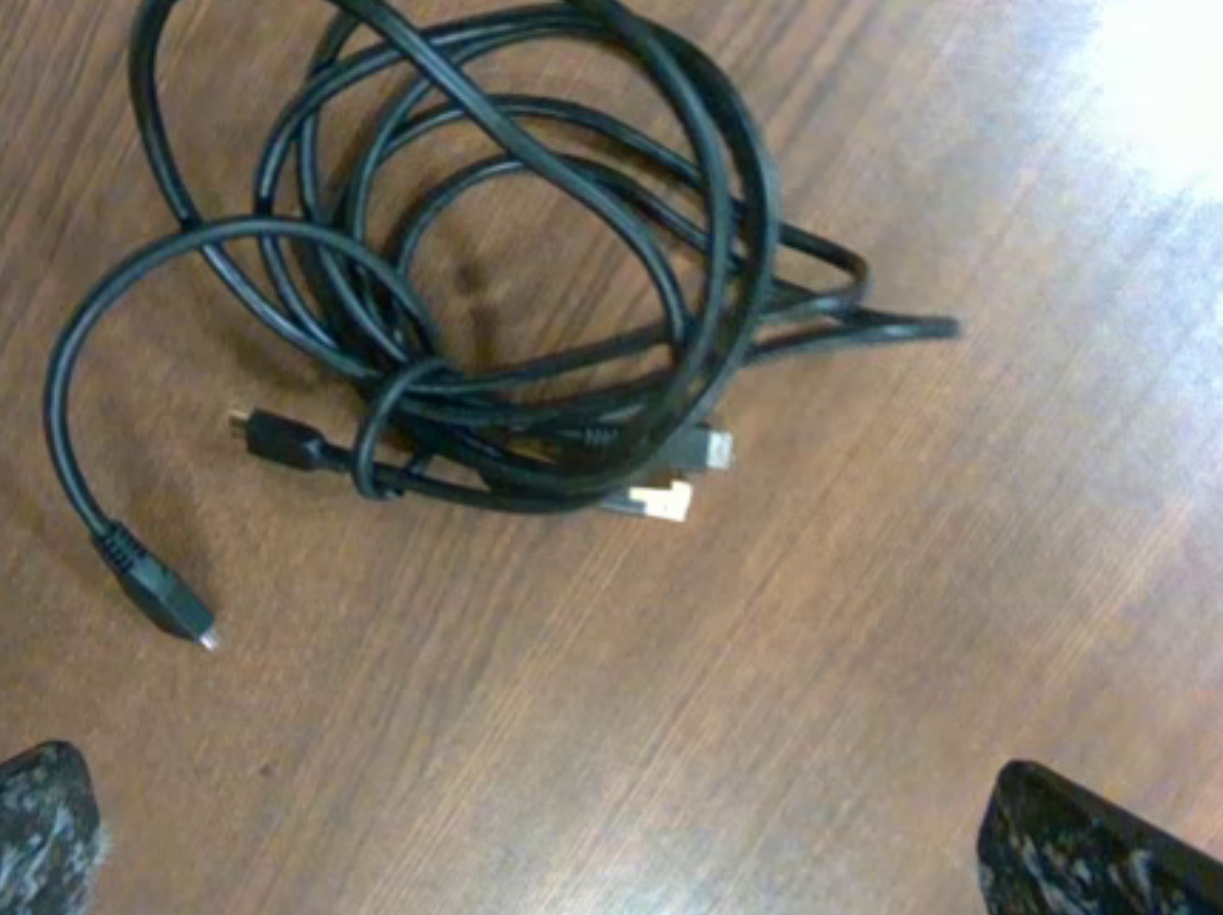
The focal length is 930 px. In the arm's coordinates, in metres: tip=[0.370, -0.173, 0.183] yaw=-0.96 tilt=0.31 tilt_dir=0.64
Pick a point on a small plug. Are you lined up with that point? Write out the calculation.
Small plug: pixel (152, 585)
Going straight down, the gripper lands at: (560, 507)
Offset right in the image ≈ -0.116 m
Offset up in the image ≈ -0.023 m
Image right, in the arm's axes = (cos(yaw), sin(yaw)) = (cos(-0.96), sin(-0.96)) = (0.574, -0.819)
Image up, in the arm's axes = (-sin(yaw), cos(yaw)) = (0.819, 0.574)
Move = offset right × image right + offset up × image up = -0.116 × (0.574, -0.819) + (-0.023) × (0.819, 0.574) = (-0.085, 0.082) m
New position = tip + move = (0.370, -0.173) + (-0.085, 0.082) = (0.285, -0.091) m
Distance to move = √((-0.085)² + 0.082²) = 0.118 m
Lined up (within 0.02 m)? 0.118 ≥ 0.02, so no
